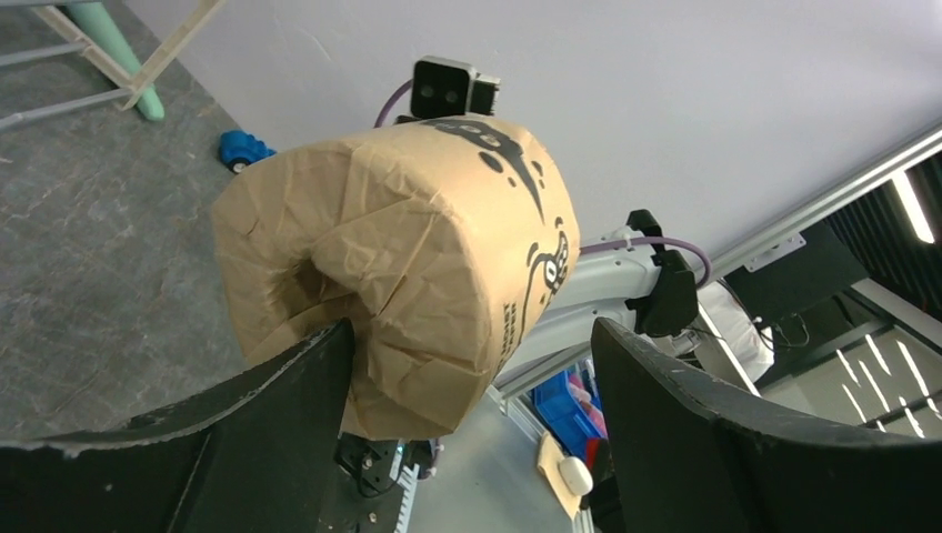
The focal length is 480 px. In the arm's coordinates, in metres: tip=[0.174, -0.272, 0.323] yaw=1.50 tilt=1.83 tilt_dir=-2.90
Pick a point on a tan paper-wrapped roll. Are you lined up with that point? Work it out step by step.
Tan paper-wrapped roll: pixel (397, 228)
Going straight down, the gripper lands at: (472, 327)
Offset right in the picture: about -0.040 m
Offset up in the picture: about -0.009 m (as if seen from straight overhead; perspective puts the point's pixel above the landing spot)
Picture right, in the arm's axes = (cos(yaw), sin(yaw)) = (cos(1.50), sin(1.50)) = (0.071, 0.997)
Picture up, in the arm's axes = (-sin(yaw), cos(yaw)) = (-0.997, 0.071)
Move = offset right * picture right + offset up * picture up = -0.040 * (0.071, 0.997) + (-0.009) * (-0.997, 0.071) = (0.006, -0.041) m
Target = tip + move = (0.174, -0.272) + (0.006, -0.041) = (0.180, -0.313) m
Distance to move = sqrt(0.006^2 + (-0.041)^2) = 0.041 m
Lined up (within 0.02 m)? 0.041 >= 0.02, so no
